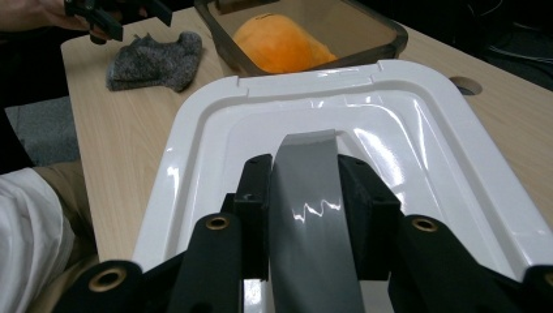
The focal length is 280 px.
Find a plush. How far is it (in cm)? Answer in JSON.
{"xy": [273, 41], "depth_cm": 31.7}
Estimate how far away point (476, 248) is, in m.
0.09
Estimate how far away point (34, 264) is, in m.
0.34
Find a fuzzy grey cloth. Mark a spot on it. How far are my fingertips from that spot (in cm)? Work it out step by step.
Where the fingertips would meet: at (298, 173), depth ≈ 11.2 cm
Fuzzy grey cloth: at (150, 63), depth ≈ 44.4 cm
Forward = object depth - fingertip depth = 44.4 - 11.2 = 33.2 cm
Right of the fingertips ≈ -20.7 cm
Down from the fingertips ≈ -15.3 cm
Straight-line distance = sqrt(forward^2 + right^2 + down^2) = sqrt(33.2^2 + (-20.7)^2 + (-15.3)^2) = 42.0 cm
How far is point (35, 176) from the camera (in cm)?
43.1
